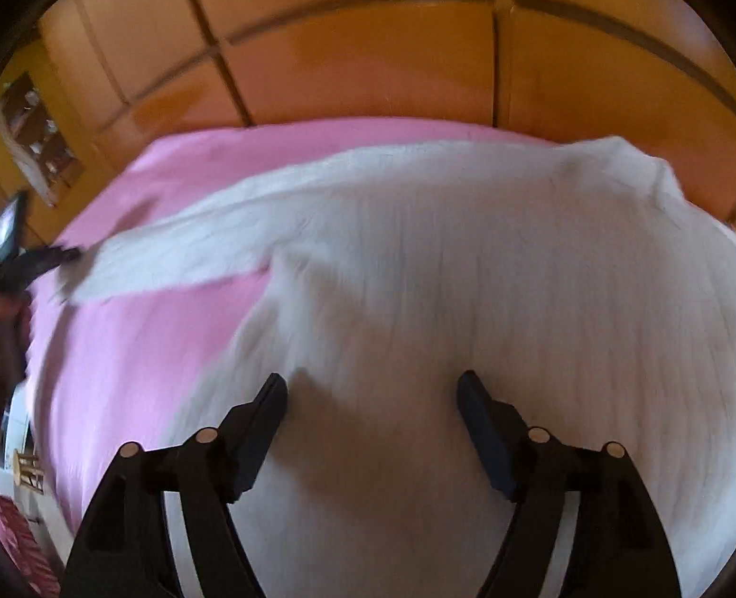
Question: Would the spot at x=135, y=359 be farther from the viewpoint than the spot at x=210, y=147? Answer yes or no.
Answer: No

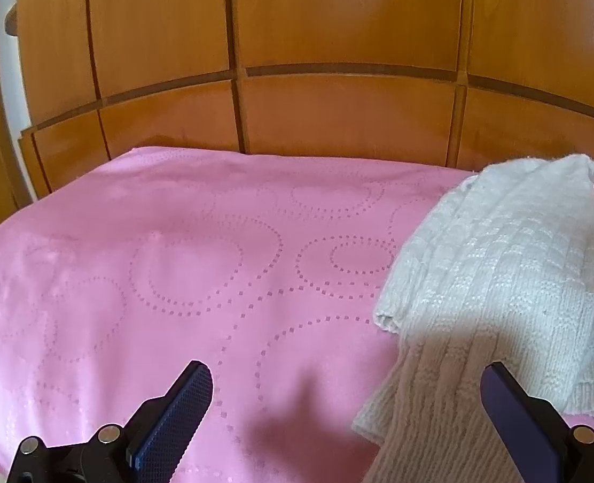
Question: Would the spot at x=365, y=90 be farther from the viewpoint than the spot at x=404, y=212? Answer yes or no.
Answer: Yes

